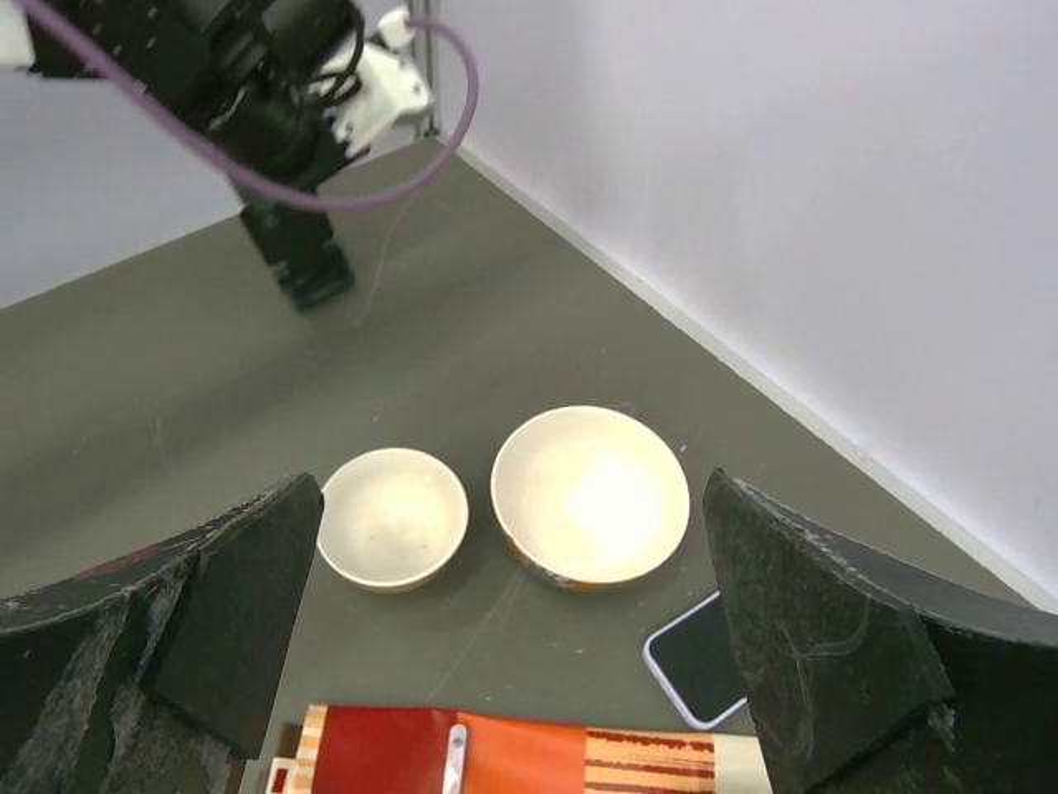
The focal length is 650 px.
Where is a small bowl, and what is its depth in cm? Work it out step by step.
Position in the image: (589, 487)
Edge pixels: (502, 525), (679, 466)
Span in pixels = √((679 − 502)² + (525 − 466)²) = 187 px
Real span ≈ 15.1 cm
Depth = focal length × real span ÷ span in pixels = 650 × 15.1 ÷ 187 = 52.5 cm
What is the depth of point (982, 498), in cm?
57.9
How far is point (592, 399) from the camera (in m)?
0.647
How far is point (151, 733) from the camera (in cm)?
8.1
